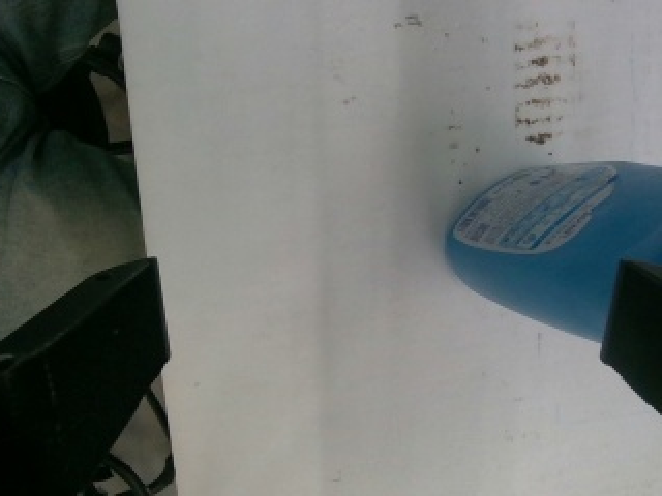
Comparing the spot at (94, 98) and the bottle near (609, 236), the smaller distance from the camera belongs to the bottle near (609, 236).
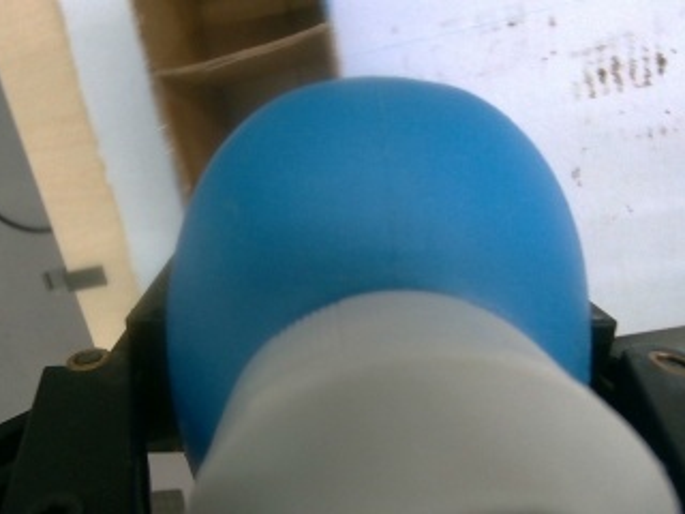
Comparing the spot at (281, 202) and the spot at (219, 118), the smaller distance from the camera belongs to the spot at (281, 202).
